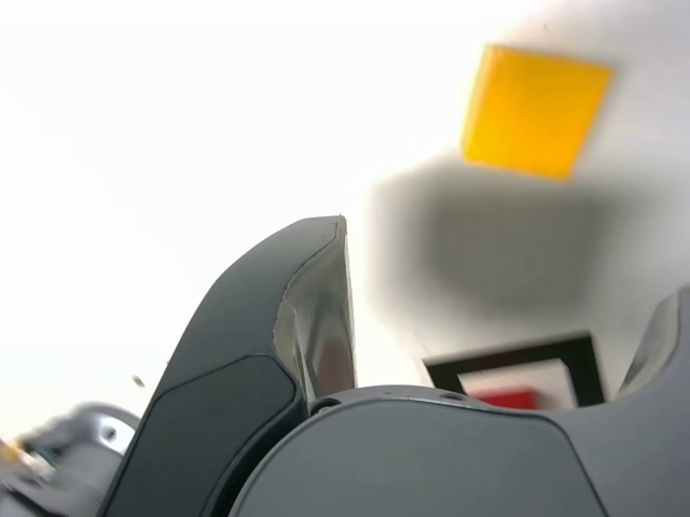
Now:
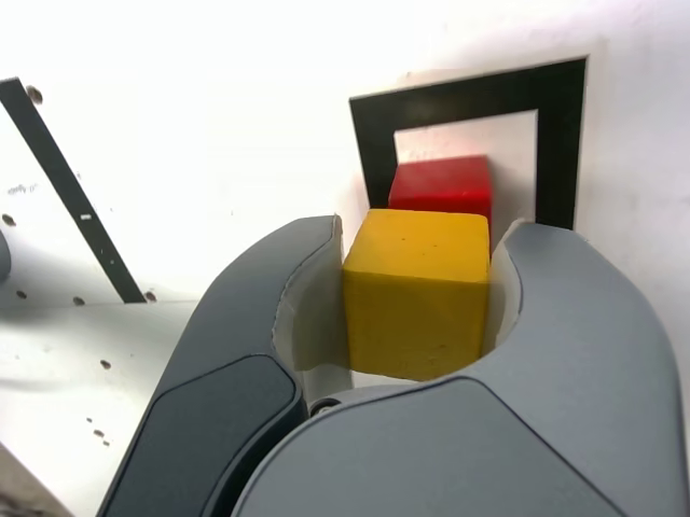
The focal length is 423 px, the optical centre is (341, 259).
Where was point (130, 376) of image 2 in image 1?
out of view
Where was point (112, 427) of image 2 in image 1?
out of view
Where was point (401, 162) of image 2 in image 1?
[466, 389]
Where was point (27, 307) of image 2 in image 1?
hidden
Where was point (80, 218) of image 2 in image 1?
hidden
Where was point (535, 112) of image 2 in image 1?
[558, 358]
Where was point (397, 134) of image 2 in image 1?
[459, 375]
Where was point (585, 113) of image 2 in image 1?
[597, 360]
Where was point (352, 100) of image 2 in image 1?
[426, 364]
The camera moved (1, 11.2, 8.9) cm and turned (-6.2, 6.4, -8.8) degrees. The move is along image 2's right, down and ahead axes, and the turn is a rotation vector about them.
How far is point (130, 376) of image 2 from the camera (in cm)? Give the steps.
In image 1: out of view, so can't triangulate
Depth ≈ 34.6 cm
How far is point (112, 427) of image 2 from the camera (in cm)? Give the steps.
In image 1: out of view, so can't triangulate
Depth ≈ 39.9 cm
